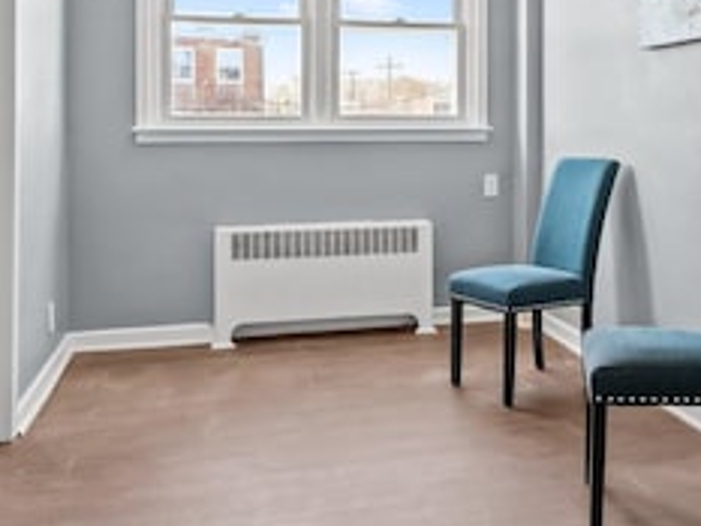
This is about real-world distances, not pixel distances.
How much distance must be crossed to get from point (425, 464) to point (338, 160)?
7.53ft

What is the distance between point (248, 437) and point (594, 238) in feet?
5.16

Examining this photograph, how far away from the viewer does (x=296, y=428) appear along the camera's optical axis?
3.75 metres

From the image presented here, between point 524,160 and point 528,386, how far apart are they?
1.52 meters

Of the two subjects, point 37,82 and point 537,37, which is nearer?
point 37,82

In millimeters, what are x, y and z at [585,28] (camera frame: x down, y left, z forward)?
(-1119, -1121, 4399)

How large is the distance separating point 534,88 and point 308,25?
1267 mm

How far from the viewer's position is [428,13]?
5.27 meters

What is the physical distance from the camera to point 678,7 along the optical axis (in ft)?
11.1

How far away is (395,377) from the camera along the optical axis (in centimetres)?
436

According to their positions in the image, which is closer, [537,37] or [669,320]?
[669,320]

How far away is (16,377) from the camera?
3774 millimetres

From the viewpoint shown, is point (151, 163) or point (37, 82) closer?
point (37, 82)

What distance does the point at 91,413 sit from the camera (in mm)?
4083

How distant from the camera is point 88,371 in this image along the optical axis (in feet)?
15.6

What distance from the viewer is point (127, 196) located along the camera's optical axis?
512 cm

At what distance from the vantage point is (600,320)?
441 centimetres

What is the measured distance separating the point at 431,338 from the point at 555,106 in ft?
4.45

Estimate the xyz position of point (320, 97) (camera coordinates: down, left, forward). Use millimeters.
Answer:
(-904, 150, 5237)

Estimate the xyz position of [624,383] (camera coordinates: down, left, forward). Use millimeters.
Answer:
(321, -740, 2574)

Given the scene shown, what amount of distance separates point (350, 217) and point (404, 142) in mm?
498
